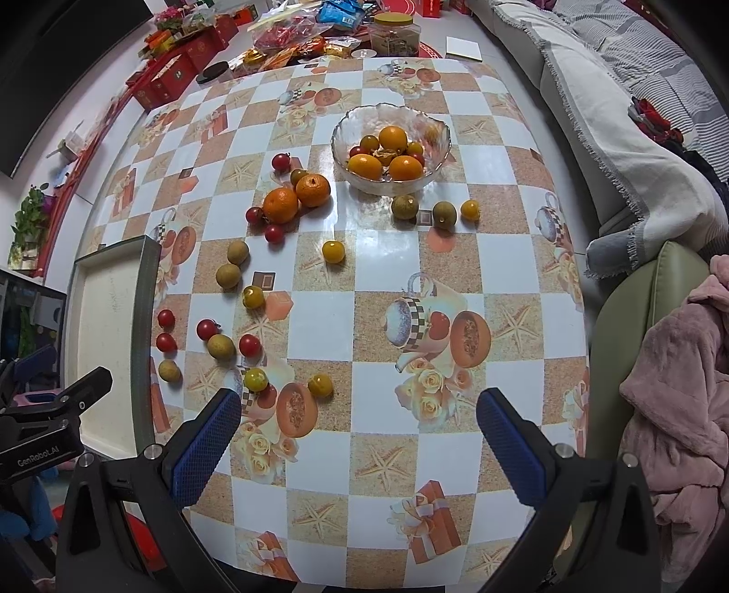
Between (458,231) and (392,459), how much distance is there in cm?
23.2

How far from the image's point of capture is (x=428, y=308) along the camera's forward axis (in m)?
0.256

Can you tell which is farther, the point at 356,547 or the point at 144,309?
the point at 144,309

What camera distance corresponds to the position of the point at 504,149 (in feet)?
0.910

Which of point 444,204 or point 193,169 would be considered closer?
point 444,204

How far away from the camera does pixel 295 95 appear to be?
0.339 meters

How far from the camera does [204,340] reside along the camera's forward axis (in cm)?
26.9

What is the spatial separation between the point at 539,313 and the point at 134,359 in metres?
0.439

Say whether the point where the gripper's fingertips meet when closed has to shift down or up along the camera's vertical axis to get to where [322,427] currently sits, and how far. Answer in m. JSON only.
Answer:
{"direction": "down", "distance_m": 0.070}

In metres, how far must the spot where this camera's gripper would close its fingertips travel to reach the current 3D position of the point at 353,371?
0.122

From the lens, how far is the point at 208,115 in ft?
1.167

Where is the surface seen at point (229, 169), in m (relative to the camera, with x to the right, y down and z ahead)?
(-0.173, -0.190, 0.315)

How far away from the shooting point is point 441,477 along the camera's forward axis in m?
0.220

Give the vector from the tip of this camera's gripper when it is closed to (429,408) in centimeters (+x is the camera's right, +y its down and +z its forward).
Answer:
(6.3, 5.1, 10.7)

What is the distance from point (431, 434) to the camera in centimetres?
23.1

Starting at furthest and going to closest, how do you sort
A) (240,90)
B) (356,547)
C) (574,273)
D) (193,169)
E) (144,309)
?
(240,90), (193,169), (144,309), (574,273), (356,547)

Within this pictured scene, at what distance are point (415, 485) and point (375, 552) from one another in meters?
0.090

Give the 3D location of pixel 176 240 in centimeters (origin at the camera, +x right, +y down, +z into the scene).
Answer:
(-23.5, -9.3, 30.1)

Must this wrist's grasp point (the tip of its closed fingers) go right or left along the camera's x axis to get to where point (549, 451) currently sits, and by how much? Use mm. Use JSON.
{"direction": "right", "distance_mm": 55}

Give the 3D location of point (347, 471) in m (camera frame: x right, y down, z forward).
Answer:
(-0.010, 0.148, 0.231)

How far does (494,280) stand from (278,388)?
0.235 m

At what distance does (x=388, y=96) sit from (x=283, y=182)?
21.2cm

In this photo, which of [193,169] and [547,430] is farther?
[193,169]

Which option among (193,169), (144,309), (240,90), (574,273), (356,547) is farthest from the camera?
(240,90)

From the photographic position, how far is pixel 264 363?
259 millimetres

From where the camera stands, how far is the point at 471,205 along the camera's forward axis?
0.253 m

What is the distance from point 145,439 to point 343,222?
0.344 m
